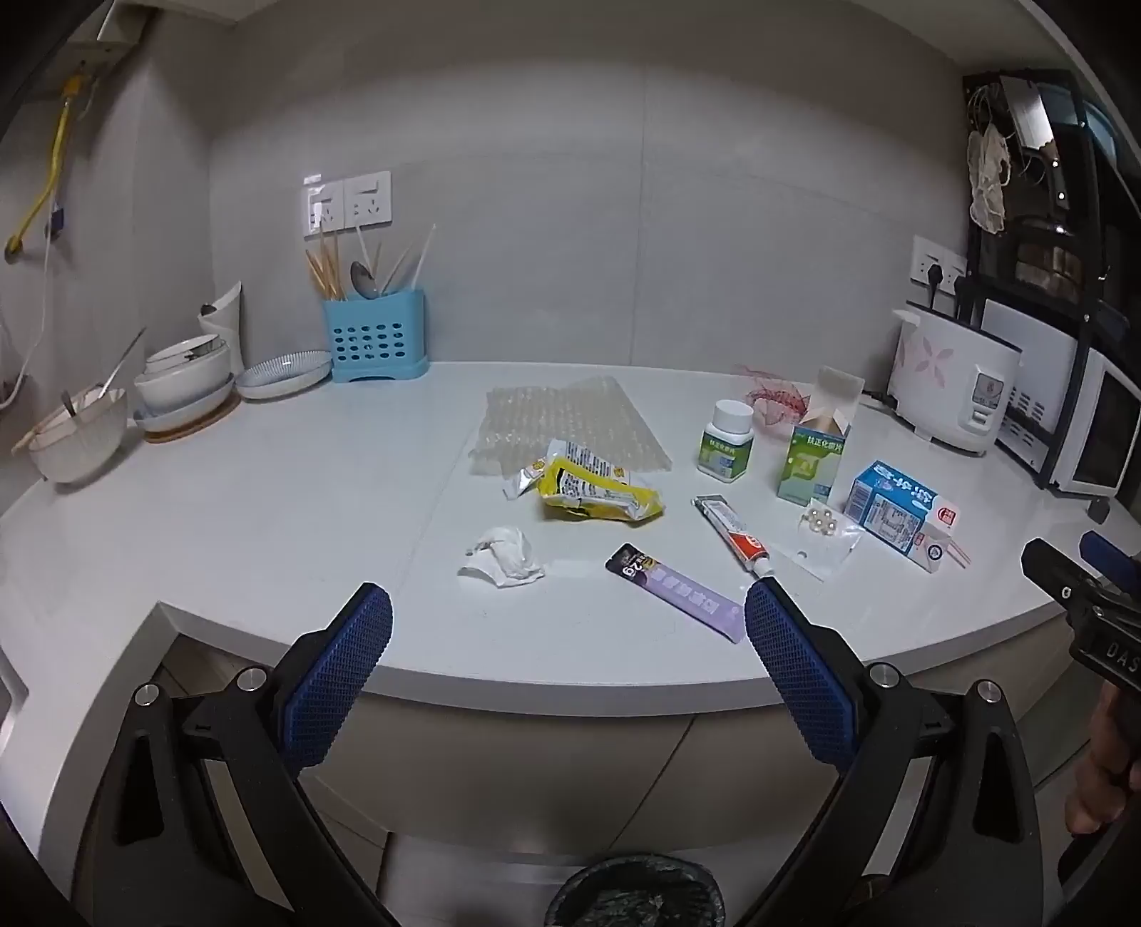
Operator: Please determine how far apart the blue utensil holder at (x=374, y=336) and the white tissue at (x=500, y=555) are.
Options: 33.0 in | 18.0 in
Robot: 18.0 in
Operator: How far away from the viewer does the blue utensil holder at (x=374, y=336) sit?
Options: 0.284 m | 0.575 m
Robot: 0.575 m
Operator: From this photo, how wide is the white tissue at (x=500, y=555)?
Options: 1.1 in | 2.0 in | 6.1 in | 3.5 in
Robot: 2.0 in
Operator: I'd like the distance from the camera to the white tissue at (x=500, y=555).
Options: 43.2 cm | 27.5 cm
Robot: 27.5 cm
